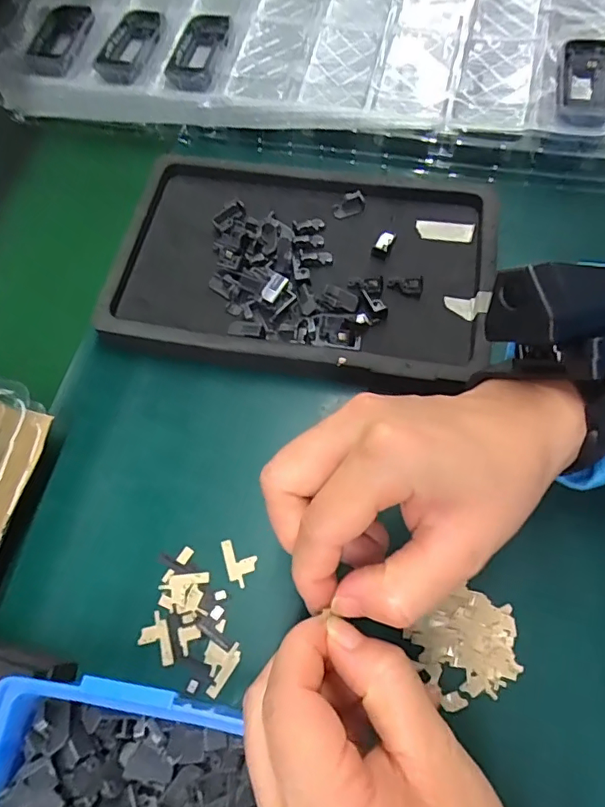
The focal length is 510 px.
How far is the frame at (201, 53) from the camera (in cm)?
39.3
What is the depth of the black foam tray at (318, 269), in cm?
34.2
